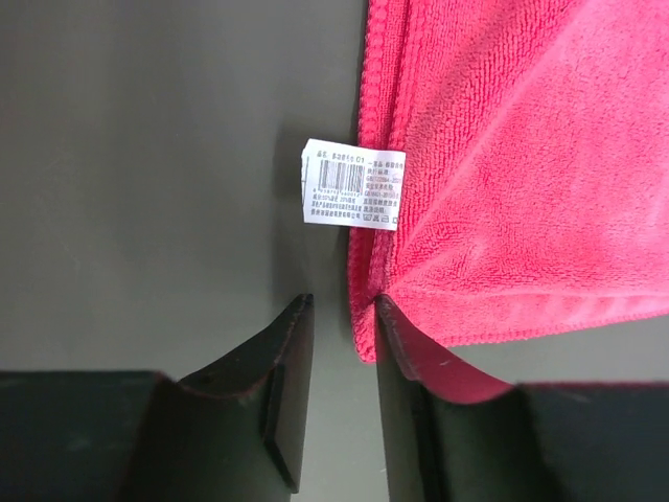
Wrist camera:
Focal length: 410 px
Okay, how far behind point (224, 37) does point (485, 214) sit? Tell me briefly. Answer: 0.040 meters.
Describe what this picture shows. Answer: A dark two-fingered gripper is at the edge of a bright pinkish-red cloth that has a small white printed label and lies on a plain grey surface.
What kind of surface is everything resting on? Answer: A plain, smooth grey surface.
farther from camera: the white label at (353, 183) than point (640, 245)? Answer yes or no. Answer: No
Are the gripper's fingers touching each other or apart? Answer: The fingers are apart, with a gap between their tips.
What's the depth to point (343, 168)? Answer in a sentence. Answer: The depth is 0.130 meters.
